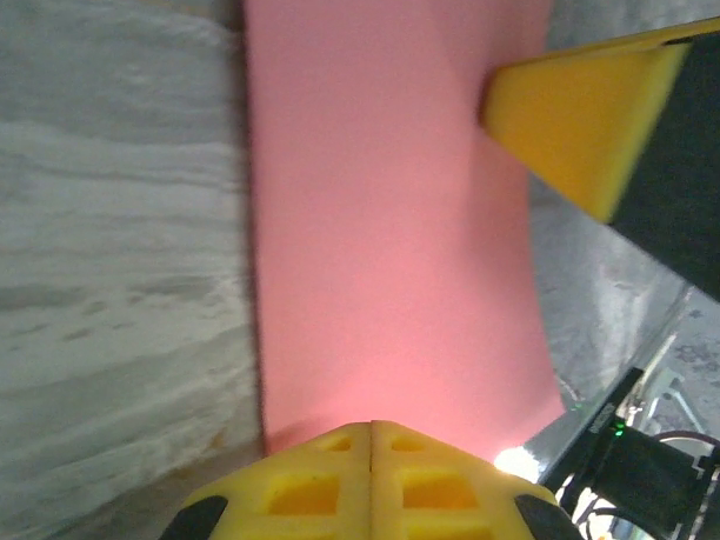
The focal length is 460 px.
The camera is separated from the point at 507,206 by 140 millimeters.
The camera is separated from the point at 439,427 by 153 millimeters.
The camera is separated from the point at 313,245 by 88 millimeters.
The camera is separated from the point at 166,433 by 77 millimeters.
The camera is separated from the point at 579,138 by 95 millimeters.
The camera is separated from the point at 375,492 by 64 millimeters.
